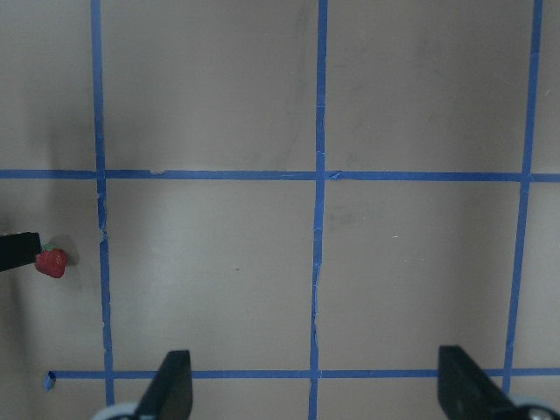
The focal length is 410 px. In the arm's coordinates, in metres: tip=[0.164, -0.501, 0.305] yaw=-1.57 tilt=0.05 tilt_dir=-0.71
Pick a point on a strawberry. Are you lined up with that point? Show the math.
Strawberry: at (51, 262)
Going straight down, the gripper lands at: (285, 244)
Gap right in the image ≈ -0.251 m
Gap up in the image ≈ -0.007 m
Image right, in the arm's axes = (cos(yaw), sin(yaw)) = (cos(-1.57), sin(-1.57)) = (0.001, -1.000)
Image up, in the arm's axes = (-sin(yaw), cos(yaw)) = (1.000, 0.001)
Move = gap right * image right + gap up * image up = -0.251 * (0.001, -1.000) + (-0.007) * (1.000, 0.001) = (-0.007, 0.251) m
New position = tip + move = (0.164, -0.501) + (-0.007, 0.251) = (0.157, -0.250) m
Length of the move = sqrt((-0.007)^2 + 0.251^2) = 0.251 m
Lined up (within 0.02 m)? 0.251 >= 0.02, so no
